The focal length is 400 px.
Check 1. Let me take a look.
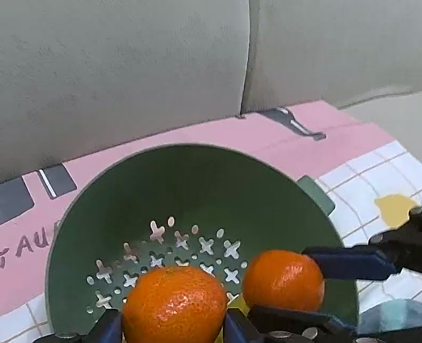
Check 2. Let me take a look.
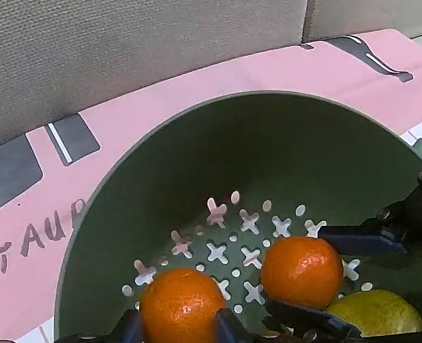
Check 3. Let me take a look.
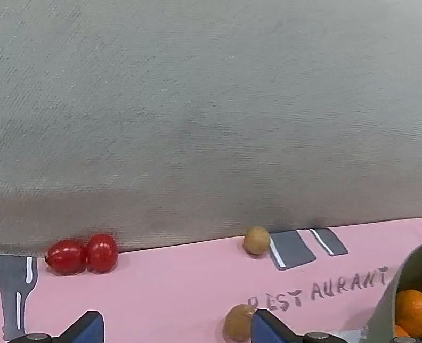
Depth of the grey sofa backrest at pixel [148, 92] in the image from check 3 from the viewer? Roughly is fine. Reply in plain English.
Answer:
From the lens, the grey sofa backrest at pixel [148, 92] in the image from check 3 is about 293 mm away.
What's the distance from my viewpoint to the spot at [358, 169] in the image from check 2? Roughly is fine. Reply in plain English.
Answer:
The spot at [358, 169] in the image from check 2 appears at a camera distance of 191 mm.
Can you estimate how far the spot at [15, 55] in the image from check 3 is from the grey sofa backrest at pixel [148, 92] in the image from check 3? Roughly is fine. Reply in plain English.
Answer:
The vector from the grey sofa backrest at pixel [148, 92] in the image from check 3 to the spot at [15, 55] in the image from check 3 has a length of 104 mm.
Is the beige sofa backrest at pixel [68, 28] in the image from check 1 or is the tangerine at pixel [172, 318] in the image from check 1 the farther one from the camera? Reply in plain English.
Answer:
Checking the beige sofa backrest at pixel [68, 28] in the image from check 1 against the tangerine at pixel [172, 318] in the image from check 1, the farther from the camera turns out to be the beige sofa backrest.
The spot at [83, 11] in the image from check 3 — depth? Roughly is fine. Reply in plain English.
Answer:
The picture puts the spot at [83, 11] in the image from check 3 at a depth of 261 mm.
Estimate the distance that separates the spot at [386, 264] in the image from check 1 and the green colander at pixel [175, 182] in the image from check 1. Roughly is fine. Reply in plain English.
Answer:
The spot at [386, 264] in the image from check 1 and the green colander at pixel [175, 182] in the image from check 1 sit about 150 mm from each other.
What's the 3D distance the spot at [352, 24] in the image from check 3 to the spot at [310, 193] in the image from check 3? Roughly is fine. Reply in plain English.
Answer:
Taking depth into account, the spot at [352, 24] in the image from check 3 and the spot at [310, 193] in the image from check 3 are 167 mm apart.
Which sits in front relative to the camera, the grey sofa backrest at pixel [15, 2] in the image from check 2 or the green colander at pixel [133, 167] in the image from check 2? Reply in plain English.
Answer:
Looking at the grey sofa backrest at pixel [15, 2] in the image from check 2 and the green colander at pixel [133, 167] in the image from check 2, the camera sits closer to the green colander.
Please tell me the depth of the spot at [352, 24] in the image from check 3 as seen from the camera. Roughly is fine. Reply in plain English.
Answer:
From where the picture was taken, the spot at [352, 24] in the image from check 3 is about 336 mm away.
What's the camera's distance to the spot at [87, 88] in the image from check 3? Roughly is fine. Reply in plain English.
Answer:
In camera coordinates, the spot at [87, 88] in the image from check 3 has a depth of 277 mm.
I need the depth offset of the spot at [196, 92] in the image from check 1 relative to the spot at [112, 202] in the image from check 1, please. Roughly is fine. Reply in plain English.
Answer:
Seen from the camera, the spot at [196, 92] in the image from check 1 lies further off than the spot at [112, 202] in the image from check 1 by about 147 mm.
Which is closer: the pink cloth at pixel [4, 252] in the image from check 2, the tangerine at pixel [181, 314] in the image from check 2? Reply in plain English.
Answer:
Measured from the camera, the closer of the pink cloth at pixel [4, 252] in the image from check 2 and the tangerine at pixel [181, 314] in the image from check 2 is the tangerine.
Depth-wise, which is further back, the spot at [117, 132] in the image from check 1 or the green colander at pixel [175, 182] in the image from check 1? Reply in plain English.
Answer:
Between the spot at [117, 132] in the image from check 1 and the green colander at pixel [175, 182] in the image from check 1, the greater distance from the camera belongs to the spot at [117, 132] in the image from check 1.
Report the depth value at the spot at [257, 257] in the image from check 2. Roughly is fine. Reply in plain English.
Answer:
From where the picture was taken, the spot at [257, 257] in the image from check 2 is about 201 mm away.
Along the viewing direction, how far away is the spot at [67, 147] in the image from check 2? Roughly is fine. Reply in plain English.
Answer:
The spot at [67, 147] in the image from check 2 appears at a camera distance of 230 mm.
